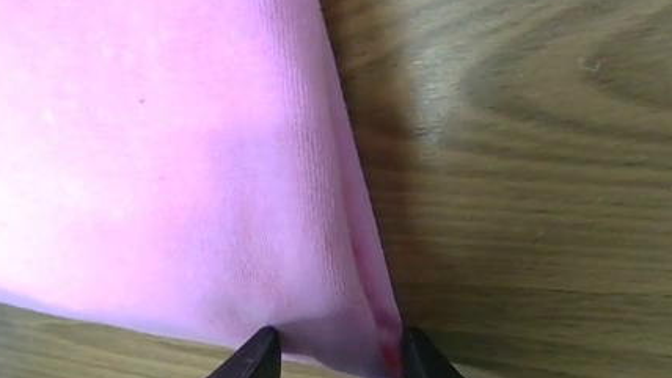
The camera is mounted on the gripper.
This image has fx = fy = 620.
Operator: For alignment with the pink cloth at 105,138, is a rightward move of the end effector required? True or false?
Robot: false
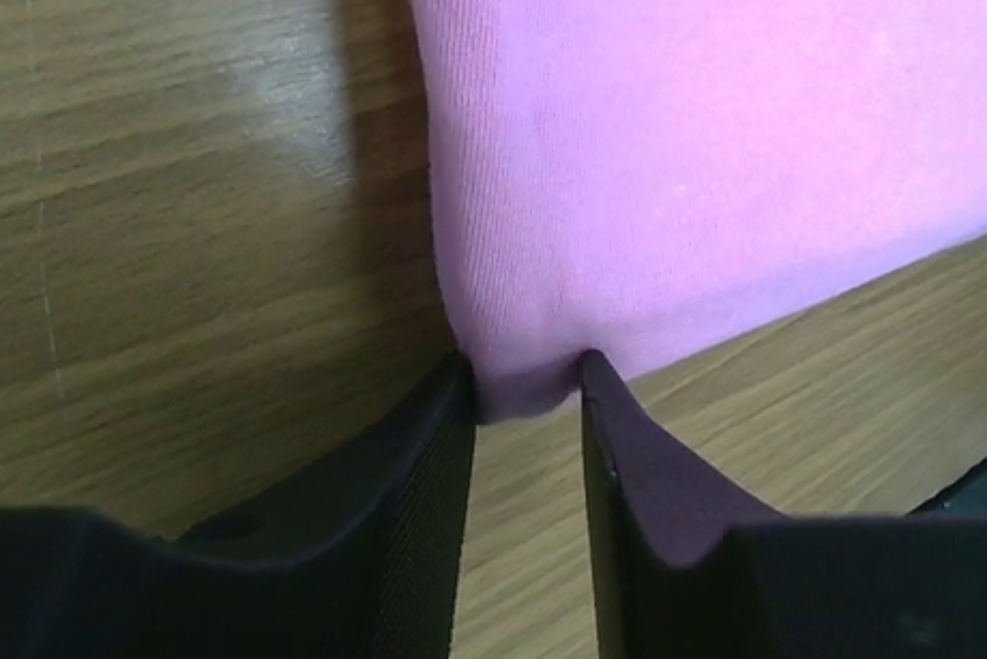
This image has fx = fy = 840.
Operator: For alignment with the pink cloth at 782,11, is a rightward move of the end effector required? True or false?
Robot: true
